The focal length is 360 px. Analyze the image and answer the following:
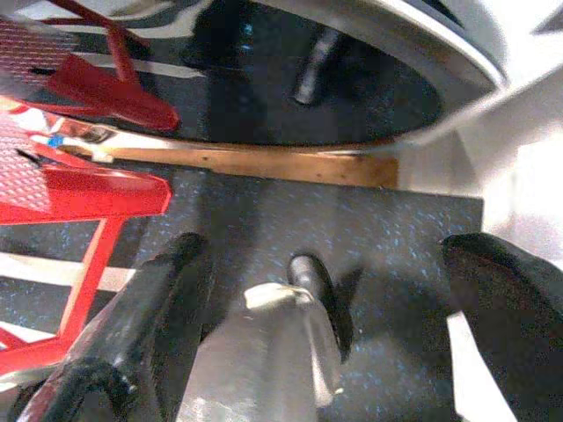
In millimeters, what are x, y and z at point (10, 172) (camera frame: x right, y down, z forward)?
(-261, -33, 342)

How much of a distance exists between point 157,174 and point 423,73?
22.27 inches

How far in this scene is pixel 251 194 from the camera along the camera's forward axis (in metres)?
0.644

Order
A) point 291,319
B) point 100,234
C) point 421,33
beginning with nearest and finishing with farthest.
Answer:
point 421,33 → point 291,319 → point 100,234

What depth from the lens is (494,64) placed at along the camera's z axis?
0.174 meters

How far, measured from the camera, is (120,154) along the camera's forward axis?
722 mm

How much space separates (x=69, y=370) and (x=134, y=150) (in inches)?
28.77

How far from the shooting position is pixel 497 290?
3.04 inches

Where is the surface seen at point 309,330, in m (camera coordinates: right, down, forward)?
(0.019, 0.087, 0.252)

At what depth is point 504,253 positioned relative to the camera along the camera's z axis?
78 millimetres

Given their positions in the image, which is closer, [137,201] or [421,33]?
[421,33]

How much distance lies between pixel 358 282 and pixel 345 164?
0.219m

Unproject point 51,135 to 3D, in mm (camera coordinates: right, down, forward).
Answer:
(-487, -151, 749)

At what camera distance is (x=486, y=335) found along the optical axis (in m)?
0.083

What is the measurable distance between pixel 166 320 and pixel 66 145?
81.1cm

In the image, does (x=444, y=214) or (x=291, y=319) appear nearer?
(x=291, y=319)

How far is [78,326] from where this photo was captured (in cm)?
53.9

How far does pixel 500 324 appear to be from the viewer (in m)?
0.078

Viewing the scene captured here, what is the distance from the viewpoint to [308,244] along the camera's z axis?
2.066 feet

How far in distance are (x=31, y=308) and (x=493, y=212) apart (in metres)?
0.853

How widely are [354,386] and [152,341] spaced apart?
639 mm

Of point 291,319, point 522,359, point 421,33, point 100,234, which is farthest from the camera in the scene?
point 100,234
